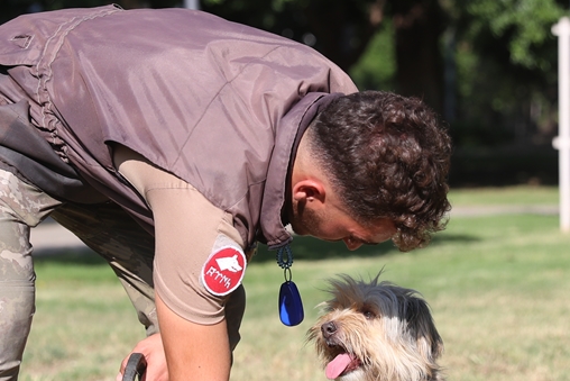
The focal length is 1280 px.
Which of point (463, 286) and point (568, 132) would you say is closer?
point (463, 286)

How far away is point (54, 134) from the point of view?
10.5 ft

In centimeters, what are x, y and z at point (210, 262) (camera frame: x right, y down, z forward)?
(-16, 16, 279)

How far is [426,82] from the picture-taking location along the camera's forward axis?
2634cm

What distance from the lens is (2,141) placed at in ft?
10.8

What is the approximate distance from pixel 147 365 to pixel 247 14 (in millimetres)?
21003

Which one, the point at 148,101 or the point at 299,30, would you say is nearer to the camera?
the point at 148,101

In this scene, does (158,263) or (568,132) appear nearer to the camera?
(158,263)

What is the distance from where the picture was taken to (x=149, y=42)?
311cm

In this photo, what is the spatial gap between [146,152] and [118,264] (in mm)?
952

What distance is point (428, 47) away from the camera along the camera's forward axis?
2614cm

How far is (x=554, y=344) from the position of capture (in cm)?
765

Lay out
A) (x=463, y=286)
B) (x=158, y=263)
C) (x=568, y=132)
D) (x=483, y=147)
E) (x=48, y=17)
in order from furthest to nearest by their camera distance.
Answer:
1. (x=483, y=147)
2. (x=568, y=132)
3. (x=463, y=286)
4. (x=48, y=17)
5. (x=158, y=263)

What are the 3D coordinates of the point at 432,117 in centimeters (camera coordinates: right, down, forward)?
(34, -17, 300)

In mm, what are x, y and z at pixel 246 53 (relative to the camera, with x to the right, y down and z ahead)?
(-93, -329, 3092)

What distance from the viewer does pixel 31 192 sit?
3363 millimetres

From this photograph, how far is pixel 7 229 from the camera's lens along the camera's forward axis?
10.7ft

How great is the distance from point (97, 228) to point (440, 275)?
7581 mm

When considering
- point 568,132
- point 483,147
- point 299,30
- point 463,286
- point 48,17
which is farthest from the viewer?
point 483,147

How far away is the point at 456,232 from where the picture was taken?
15.5 m

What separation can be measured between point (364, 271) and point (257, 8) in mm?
13026

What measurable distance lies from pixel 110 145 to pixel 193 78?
27cm

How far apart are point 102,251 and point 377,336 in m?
0.86
